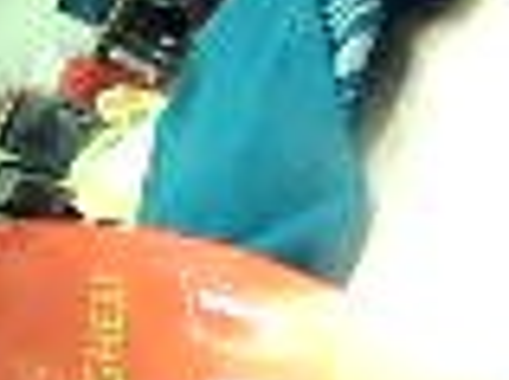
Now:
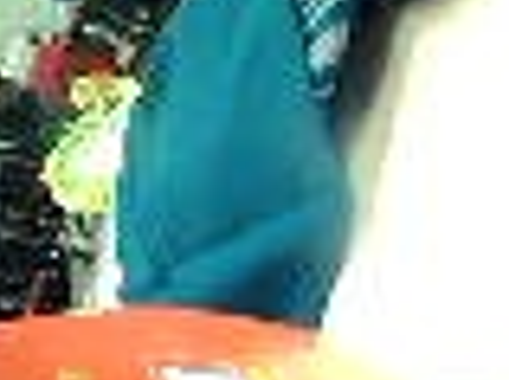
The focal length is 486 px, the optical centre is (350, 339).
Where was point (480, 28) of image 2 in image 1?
[496, 38]
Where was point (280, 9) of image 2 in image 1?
[308, 19]
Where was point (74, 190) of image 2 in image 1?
[96, 195]
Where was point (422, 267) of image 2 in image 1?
[435, 258]
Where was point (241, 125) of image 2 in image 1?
[266, 125]
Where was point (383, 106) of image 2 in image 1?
[402, 111]
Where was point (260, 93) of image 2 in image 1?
[287, 96]
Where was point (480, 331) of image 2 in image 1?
[491, 314]
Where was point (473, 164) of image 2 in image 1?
[487, 161]
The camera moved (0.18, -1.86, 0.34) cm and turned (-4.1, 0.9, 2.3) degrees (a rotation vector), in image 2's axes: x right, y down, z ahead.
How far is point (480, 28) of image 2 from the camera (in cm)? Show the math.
Match in image 1: (496, 38)
Lens distortion: too large to triangulate
Estimated depth: about 17.5 cm
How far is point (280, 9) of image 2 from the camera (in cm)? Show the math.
Match in image 1: (308, 19)
Lens distortion: too large to triangulate
Estimated depth: about 18.6 cm
